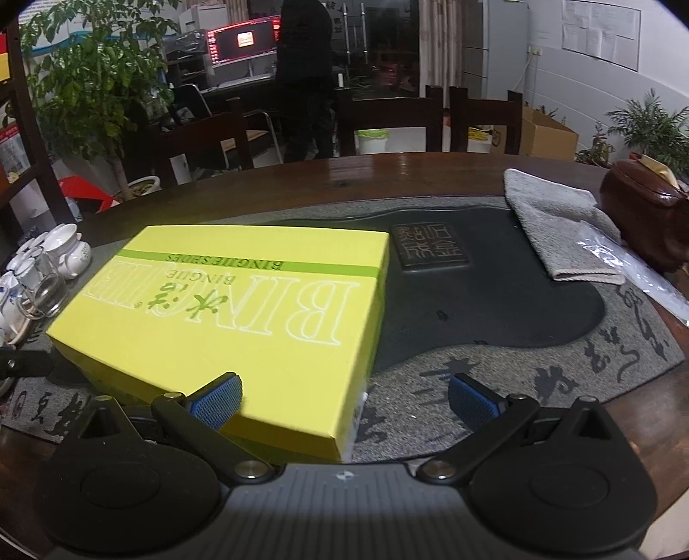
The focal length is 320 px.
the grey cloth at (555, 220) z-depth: 0.437 meters.
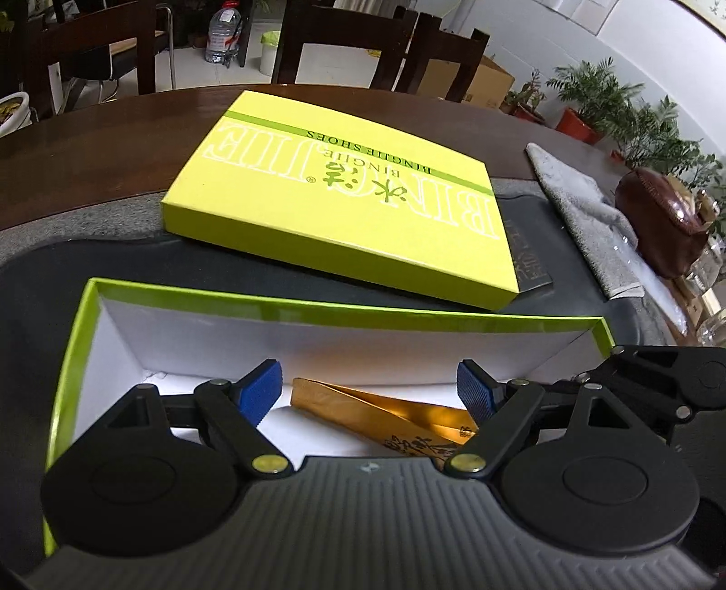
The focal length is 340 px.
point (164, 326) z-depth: 0.132 meters.
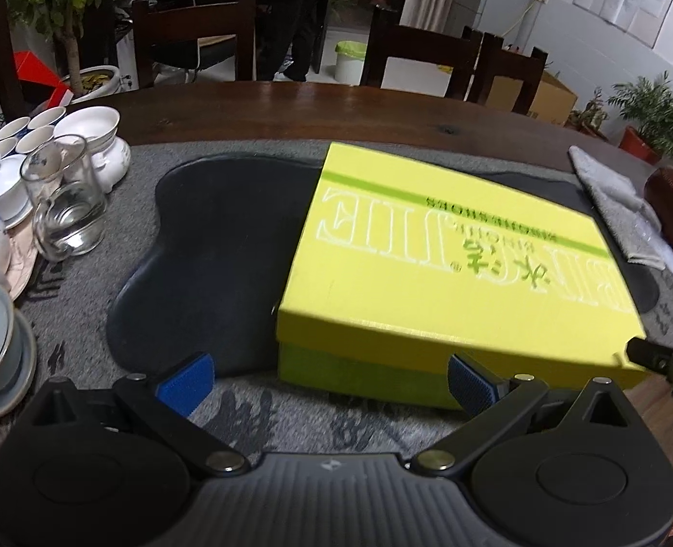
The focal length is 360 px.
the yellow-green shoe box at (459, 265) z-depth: 0.234 meters.
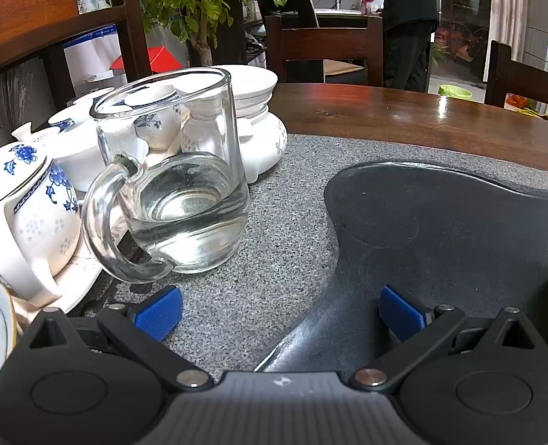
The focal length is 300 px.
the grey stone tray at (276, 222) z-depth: 0.205 meters.
